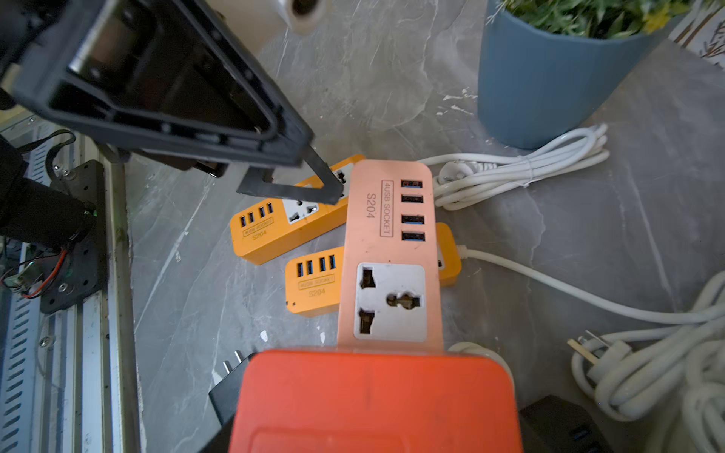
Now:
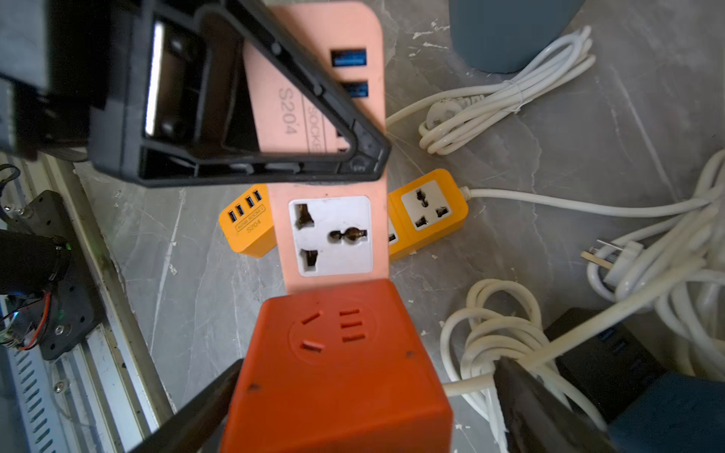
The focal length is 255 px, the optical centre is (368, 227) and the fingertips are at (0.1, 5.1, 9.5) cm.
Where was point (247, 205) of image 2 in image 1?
[259, 214]
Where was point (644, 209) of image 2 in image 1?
[639, 311]
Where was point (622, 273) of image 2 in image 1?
[605, 371]
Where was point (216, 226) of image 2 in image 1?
[227, 226]
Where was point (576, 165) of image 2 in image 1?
[577, 249]
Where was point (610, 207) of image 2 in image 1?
[604, 300]
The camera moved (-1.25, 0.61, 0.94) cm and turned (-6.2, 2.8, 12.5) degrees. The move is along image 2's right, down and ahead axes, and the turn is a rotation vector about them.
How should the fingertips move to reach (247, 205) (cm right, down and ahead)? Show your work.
Same point in image 1: (259, 214)
Lens distortion: small
With the camera's turn undone = (259, 214) rotated by (6.2, -2.8, -12.5) degrees = (240, 212)
Shift in x = 240 - 247 = -7 px, too small to triangulate
Estimated depth ≈ 24.5 cm
Right of the camera = (x - centre x) · depth / focal length = (247 - 368) · 24.5 / 255 = -11.6 cm
Down from the camera = (y - centre y) · depth / focal length = (205 - 227) · 24.5 / 255 = -2.1 cm
Offset = (right, down, depth) - fingertips = (-11.6, -2.1, 24.5) - (0.1, 5.1, 9.5) = (-11.7, -7.2, 15.0) cm
If I closed now, would that point be between the fingertips? no
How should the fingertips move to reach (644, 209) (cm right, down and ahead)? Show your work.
Same point in image 1: (639, 311)
Lens distortion: small
With the camera's turn undone = (639, 311) rotated by (6.2, -2.8, -12.5) degrees = (618, 224)
Shift in x = 618 - 644 = -26 px
Pixels from centre = 618 - 368 = 250 px
Depth = (focal length · move right - pixels from centre · move ahead) / shift = (255 · (-1.25) - 250 · 0.94) / (-26) = (-318.75 - 235) / (-26) = -553.75 / (-26) = 21.3 cm
Right of the camera = (x - centre x) · depth / focal length = (644 - 368) · 21.3 / 255 = 23.1 cm
Down from the camera = (y - centre y) · depth / focal length = (209 - 227) · 21.3 / 255 = -1.5 cm
Offset = (right, down, depth) - fingertips = (23.1, -1.5, 21.3) - (0.1, 5.1, 9.5) = (23.0, -6.6, 11.8) cm
If I closed now, would that point be between the fingertips? no
